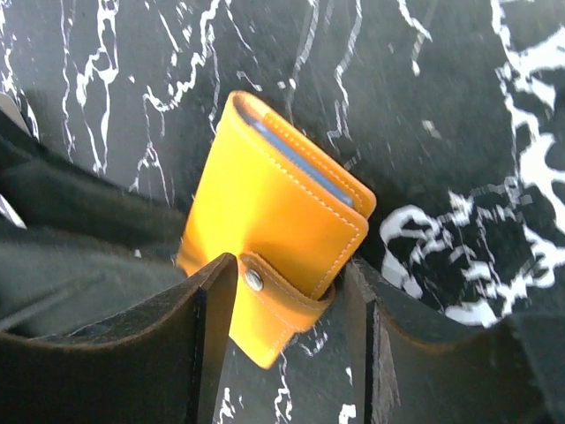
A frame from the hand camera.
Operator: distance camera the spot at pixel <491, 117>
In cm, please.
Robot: The depth is 10.6 centimetres.
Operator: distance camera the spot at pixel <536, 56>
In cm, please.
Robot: The depth is 9.5 centimetres.
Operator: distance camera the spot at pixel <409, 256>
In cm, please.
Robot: The depth is 13.6 centimetres.
